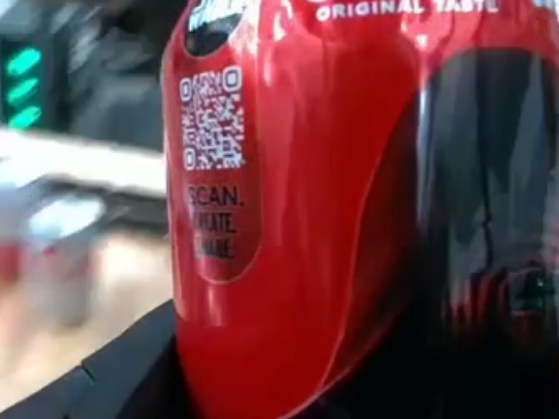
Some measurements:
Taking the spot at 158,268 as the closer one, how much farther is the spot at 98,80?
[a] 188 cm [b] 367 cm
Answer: [a] 188 cm
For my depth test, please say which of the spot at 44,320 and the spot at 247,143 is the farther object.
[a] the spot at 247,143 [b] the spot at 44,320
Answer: [b] the spot at 44,320
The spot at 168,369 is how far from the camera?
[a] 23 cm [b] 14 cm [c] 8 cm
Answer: [c] 8 cm
